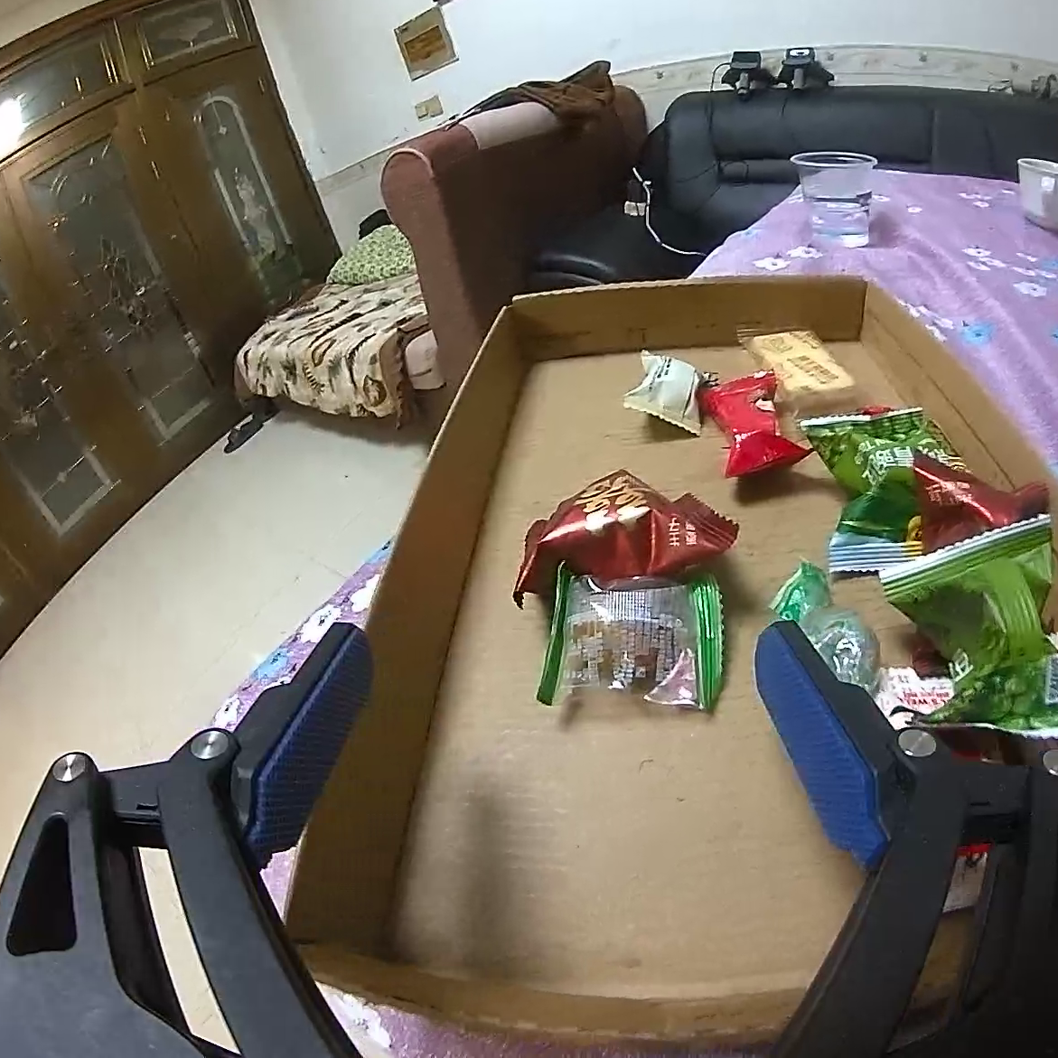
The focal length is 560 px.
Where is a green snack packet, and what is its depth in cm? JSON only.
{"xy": [647, 635], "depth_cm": 13.5}
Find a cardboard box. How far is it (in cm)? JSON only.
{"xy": [627, 868], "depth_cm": 10.5}
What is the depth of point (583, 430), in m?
0.24
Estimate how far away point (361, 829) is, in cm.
10.7
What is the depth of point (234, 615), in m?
1.41
